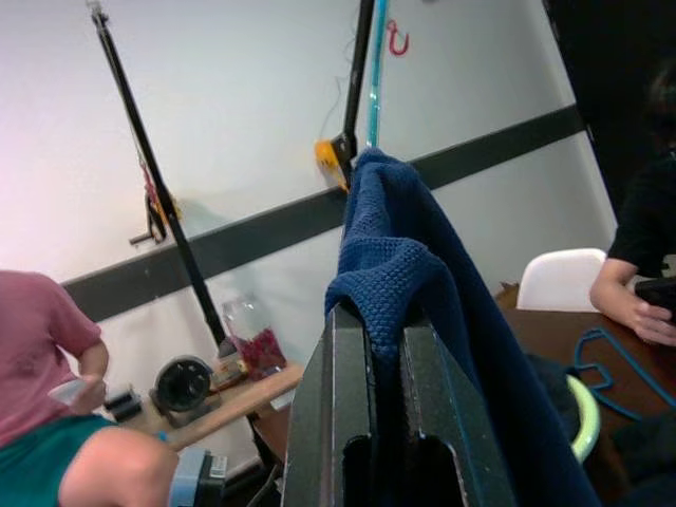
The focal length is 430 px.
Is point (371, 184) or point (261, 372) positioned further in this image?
point (261, 372)

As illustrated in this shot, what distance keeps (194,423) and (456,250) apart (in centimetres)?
123.3

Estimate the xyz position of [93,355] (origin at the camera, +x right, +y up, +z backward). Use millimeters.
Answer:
(-622, -280, -1089)

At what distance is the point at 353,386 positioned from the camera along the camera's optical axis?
68 mm

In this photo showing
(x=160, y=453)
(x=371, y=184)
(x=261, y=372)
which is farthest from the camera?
(x=261, y=372)

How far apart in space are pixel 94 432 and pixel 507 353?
1052 millimetres

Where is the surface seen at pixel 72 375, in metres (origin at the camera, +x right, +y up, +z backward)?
(-0.642, -0.314, -1.034)

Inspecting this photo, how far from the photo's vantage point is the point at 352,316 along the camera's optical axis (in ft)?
0.267

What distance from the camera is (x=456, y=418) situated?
0.067 m

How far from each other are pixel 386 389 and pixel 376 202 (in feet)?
0.174

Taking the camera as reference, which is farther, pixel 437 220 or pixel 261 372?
pixel 261 372

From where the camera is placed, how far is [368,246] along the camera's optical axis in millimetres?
103

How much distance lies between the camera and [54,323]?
102.7 cm

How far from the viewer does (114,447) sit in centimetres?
88.6

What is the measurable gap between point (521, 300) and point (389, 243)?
4.337ft

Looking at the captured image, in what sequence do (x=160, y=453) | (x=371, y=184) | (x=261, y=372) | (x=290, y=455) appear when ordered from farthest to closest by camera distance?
1. (x=261, y=372)
2. (x=160, y=453)
3. (x=371, y=184)
4. (x=290, y=455)

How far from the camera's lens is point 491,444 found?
6.4 centimetres

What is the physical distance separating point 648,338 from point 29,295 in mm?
1231

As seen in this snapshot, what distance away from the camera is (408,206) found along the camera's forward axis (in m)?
0.125

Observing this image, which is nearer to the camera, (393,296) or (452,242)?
(393,296)

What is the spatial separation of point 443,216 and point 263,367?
1.307 meters

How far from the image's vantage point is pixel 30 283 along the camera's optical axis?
3.320 ft

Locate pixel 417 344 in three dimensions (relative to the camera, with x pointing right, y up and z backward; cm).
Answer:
(1.4, -1.8, -7.8)
